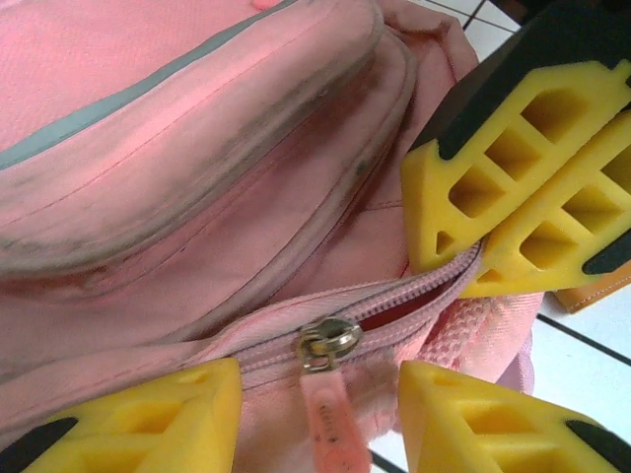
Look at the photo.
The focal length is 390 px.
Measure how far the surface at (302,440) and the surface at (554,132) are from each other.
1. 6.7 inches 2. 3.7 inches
2
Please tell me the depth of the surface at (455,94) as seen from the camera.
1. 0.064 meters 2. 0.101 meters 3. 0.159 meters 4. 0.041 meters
2
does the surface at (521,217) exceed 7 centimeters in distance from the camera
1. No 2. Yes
2
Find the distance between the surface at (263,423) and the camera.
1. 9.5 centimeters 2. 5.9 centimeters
1
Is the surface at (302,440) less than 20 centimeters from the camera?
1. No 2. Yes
2
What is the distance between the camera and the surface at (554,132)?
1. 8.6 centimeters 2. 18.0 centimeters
1
